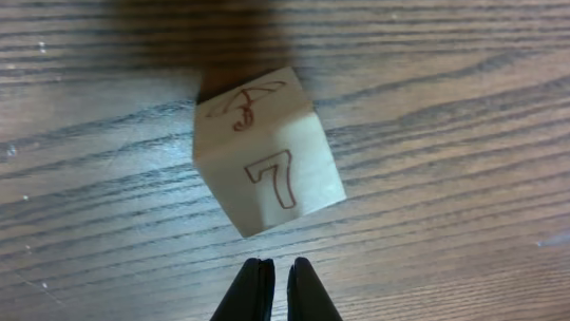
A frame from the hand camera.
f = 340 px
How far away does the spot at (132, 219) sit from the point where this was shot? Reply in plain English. The camera sees the spot at (132, 219) at a depth of 12.0cm.
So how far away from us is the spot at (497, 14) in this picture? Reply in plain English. From where the picture was taken, the spot at (497, 14) is about 10.1cm away.
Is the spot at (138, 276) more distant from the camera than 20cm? no
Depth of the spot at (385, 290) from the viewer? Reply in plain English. The estimated depth of the spot at (385, 290) from the camera is 17.3cm.
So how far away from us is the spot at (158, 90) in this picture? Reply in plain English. The spot at (158, 90) appears at a camera distance of 9.6cm.
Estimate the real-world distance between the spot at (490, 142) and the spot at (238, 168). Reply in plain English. The distance of the spot at (490, 142) from the spot at (238, 168) is about 10.0cm.
